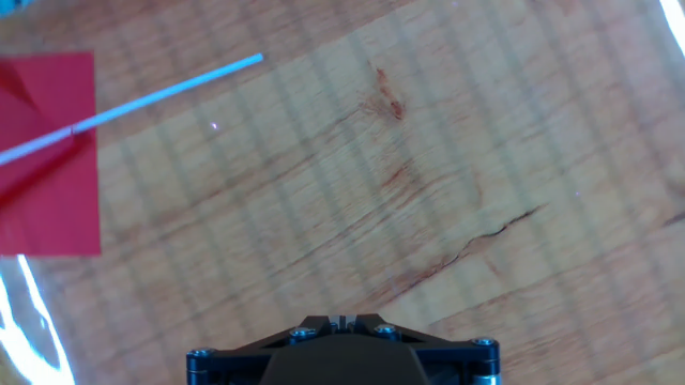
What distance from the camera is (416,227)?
0.442m

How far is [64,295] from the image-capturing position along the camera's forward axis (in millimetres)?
467

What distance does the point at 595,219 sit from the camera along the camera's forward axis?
0.430m

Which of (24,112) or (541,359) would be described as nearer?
(541,359)

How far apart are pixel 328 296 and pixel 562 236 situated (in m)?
0.218

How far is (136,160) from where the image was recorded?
0.460 m

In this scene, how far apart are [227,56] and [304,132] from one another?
102 millimetres

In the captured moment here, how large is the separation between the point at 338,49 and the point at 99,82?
0.756 feet

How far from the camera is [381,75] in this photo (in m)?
0.443

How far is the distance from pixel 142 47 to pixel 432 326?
0.376 metres

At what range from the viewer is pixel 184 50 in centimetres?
45.5

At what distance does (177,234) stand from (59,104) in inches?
6.68

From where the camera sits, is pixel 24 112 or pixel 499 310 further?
pixel 24 112

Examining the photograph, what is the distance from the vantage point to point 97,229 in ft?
1.520

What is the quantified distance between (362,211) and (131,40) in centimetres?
27.2

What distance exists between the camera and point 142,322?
0.461 m

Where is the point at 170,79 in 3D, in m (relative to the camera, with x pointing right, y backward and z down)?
(-0.166, -0.457, -0.113)

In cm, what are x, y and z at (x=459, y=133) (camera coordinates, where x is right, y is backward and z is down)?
(10.2, -43.8, -6.0)

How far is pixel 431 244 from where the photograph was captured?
441mm

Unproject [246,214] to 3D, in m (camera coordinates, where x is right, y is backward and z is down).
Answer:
(-0.094, -0.453, 0.014)
